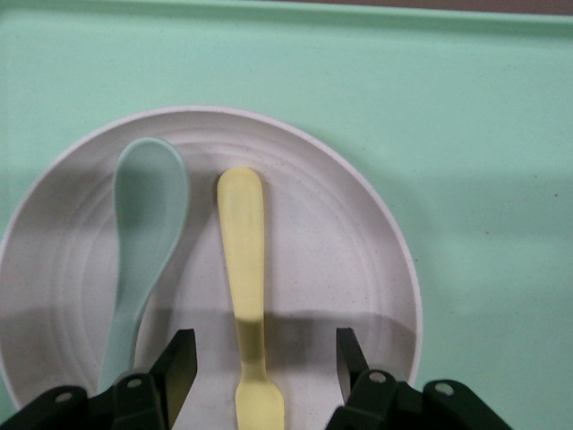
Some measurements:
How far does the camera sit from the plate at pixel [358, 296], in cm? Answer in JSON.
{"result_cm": 17.4}

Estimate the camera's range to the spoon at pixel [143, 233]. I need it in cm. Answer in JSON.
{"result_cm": 15.6}

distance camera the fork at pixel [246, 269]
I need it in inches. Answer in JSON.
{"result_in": 6.6}

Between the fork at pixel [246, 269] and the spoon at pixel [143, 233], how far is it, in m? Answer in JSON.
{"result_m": 0.050}

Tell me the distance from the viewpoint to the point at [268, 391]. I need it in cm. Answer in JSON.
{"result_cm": 17.3}

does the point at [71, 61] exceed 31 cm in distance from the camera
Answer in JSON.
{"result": false}

